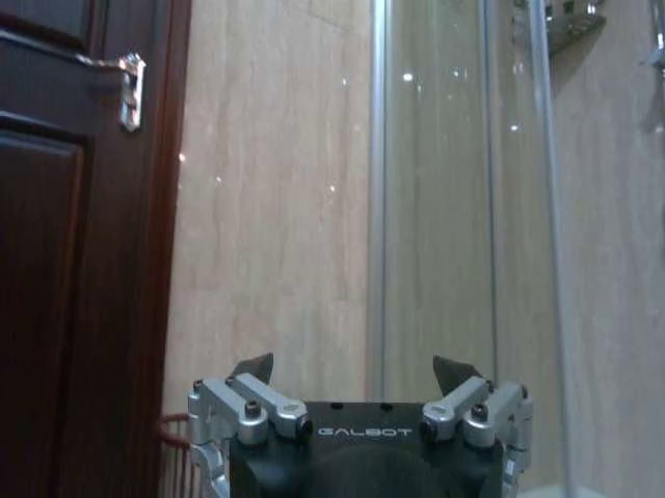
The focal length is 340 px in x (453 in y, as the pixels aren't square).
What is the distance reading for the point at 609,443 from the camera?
3.614 feet

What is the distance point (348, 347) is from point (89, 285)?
2.002ft

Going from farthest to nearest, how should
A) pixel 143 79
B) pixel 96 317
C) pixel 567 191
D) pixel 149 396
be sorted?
pixel 567 191 > pixel 143 79 > pixel 96 317 > pixel 149 396

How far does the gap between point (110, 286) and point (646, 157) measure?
1575 millimetres

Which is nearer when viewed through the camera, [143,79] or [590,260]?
[143,79]

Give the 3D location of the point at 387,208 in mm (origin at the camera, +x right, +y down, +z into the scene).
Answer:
(129, -87, 922)

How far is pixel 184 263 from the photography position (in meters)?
0.74

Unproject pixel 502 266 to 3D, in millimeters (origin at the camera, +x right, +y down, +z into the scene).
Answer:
(285, 21, 593)

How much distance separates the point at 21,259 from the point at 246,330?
1.559ft

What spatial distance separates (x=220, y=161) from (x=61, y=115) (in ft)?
1.16

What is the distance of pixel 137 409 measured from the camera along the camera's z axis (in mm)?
664

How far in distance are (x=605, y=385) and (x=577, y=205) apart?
0.48 m

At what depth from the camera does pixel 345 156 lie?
0.94m

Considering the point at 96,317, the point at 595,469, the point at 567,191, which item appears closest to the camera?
the point at 96,317

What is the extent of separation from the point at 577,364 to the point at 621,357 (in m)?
0.14

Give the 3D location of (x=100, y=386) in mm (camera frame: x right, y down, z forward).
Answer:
(-527, 225, 735)

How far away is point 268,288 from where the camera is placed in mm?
814

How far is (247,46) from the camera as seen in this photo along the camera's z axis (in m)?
0.85

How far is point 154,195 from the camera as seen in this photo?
715 millimetres

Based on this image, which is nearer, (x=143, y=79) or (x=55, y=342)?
(x=55, y=342)

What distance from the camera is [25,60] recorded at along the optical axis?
732mm

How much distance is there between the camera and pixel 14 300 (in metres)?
0.69
